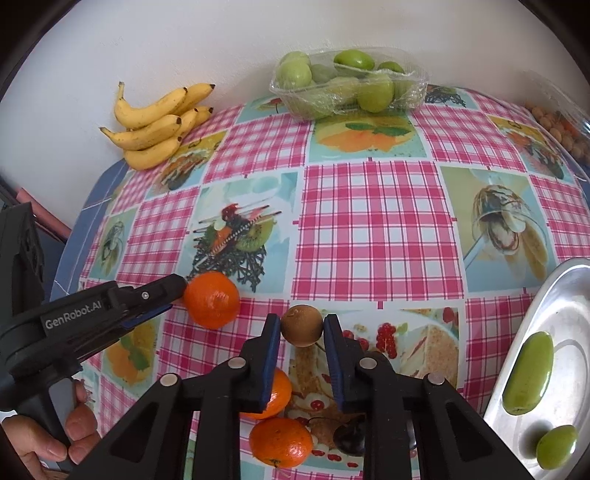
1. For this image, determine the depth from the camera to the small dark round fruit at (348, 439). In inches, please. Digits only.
3.7
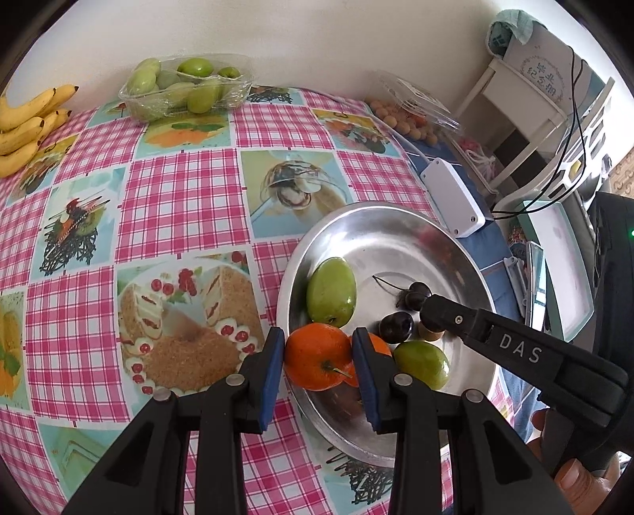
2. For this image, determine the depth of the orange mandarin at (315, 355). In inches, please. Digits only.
4.4
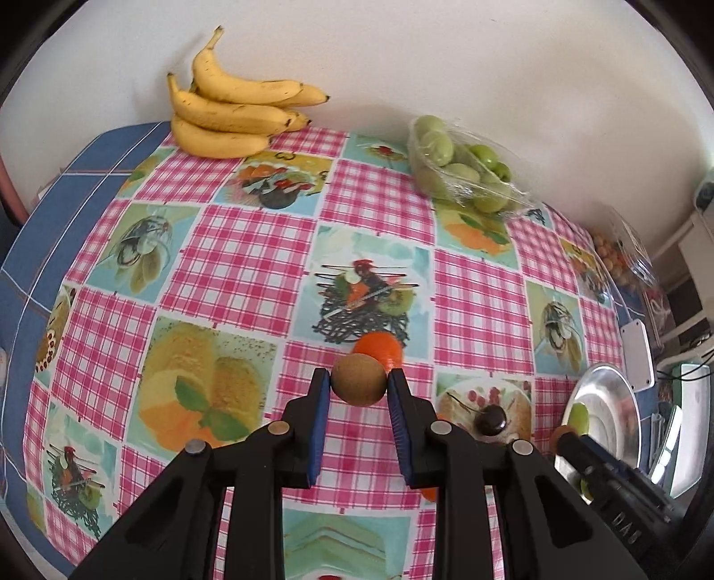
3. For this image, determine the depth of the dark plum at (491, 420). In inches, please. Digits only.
7.7
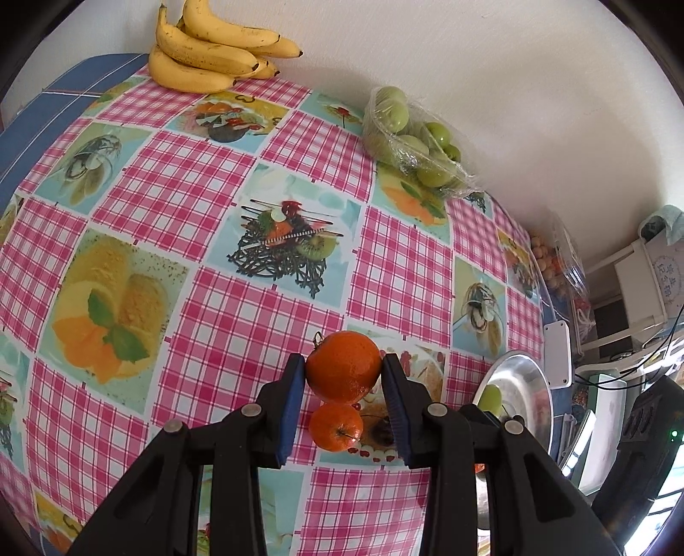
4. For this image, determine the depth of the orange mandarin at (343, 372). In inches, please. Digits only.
4.3
